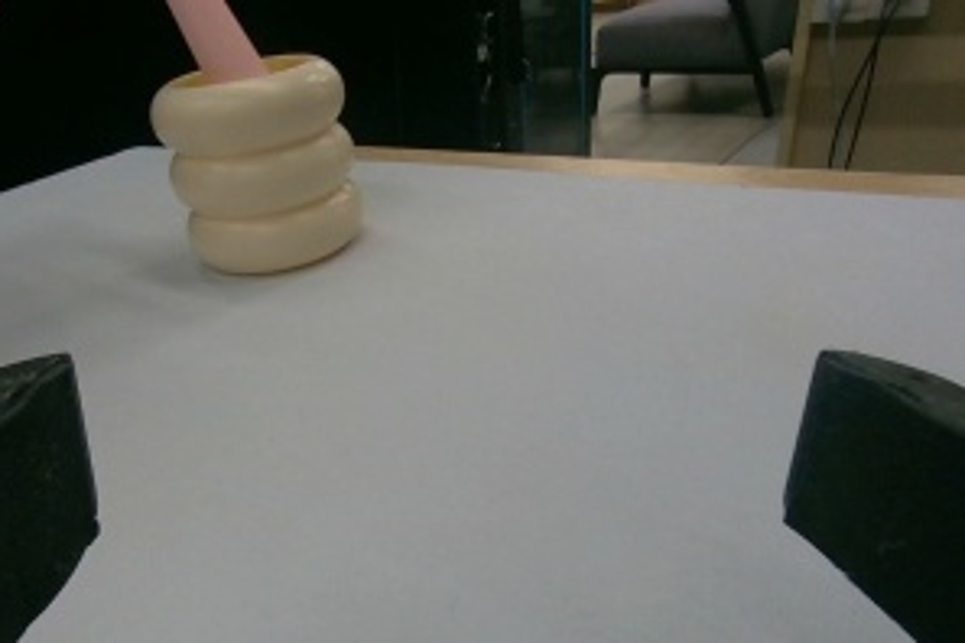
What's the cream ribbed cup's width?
97mm.
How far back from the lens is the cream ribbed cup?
351mm.
